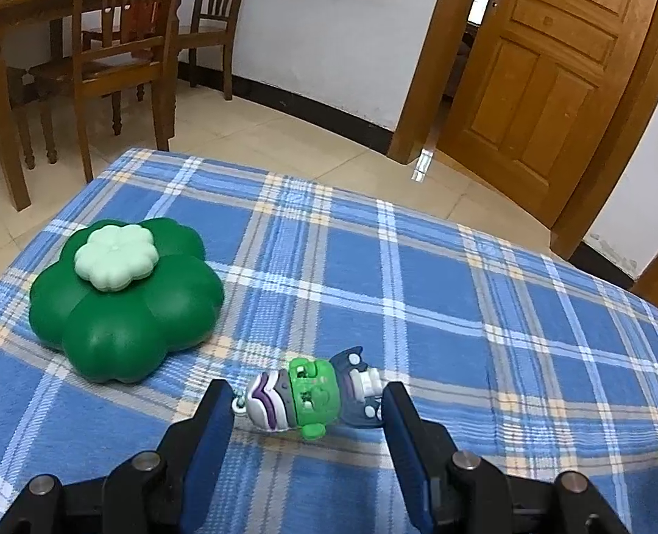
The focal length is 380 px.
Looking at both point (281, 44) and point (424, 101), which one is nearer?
point (424, 101)

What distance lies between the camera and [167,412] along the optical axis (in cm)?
13.4

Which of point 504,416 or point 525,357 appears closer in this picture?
point 504,416

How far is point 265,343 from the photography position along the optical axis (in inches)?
6.76

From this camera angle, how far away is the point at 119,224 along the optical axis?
0.168 m

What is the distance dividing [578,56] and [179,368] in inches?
74.90

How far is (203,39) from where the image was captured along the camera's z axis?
1.514m

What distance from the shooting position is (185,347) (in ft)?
0.500

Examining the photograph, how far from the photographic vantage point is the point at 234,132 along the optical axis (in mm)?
1614

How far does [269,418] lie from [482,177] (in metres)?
1.986

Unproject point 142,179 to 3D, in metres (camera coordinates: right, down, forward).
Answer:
(-0.137, -0.067, 0.250)

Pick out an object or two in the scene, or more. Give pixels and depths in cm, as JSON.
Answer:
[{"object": "pale lid", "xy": [117, 257], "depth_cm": 14.1}]

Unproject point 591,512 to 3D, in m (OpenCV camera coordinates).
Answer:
(0.056, 0.049, 0.051)

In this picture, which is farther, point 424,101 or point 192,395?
point 424,101

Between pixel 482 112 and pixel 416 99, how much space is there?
1.475 feet

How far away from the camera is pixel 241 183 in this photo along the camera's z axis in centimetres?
26.7

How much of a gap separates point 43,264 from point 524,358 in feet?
0.955

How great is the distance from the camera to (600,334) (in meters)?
0.236
